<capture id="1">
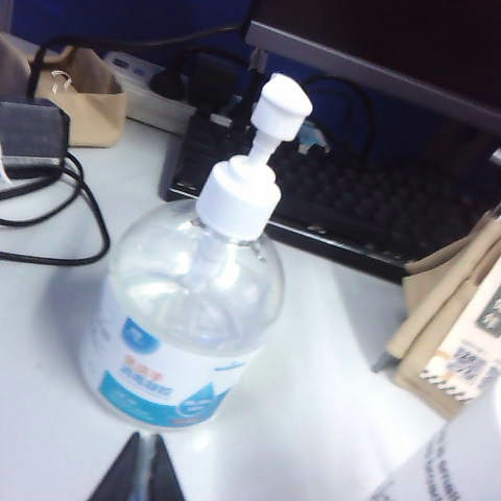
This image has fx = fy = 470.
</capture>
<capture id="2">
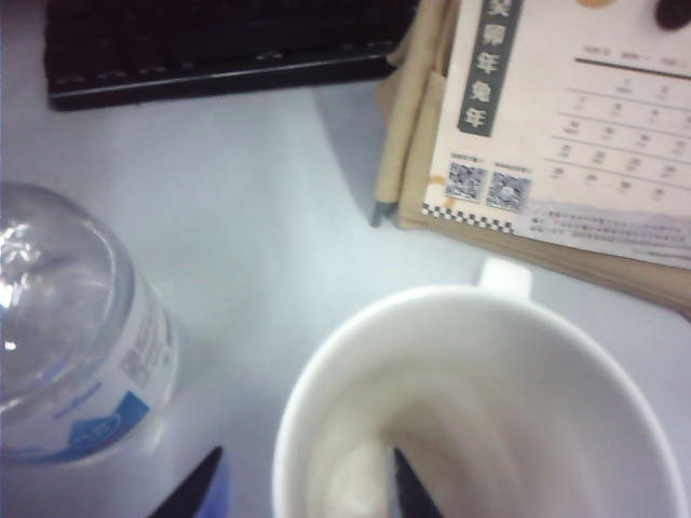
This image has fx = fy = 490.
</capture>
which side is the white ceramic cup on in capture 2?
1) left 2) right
2) right
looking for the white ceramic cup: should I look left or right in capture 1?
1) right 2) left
1) right
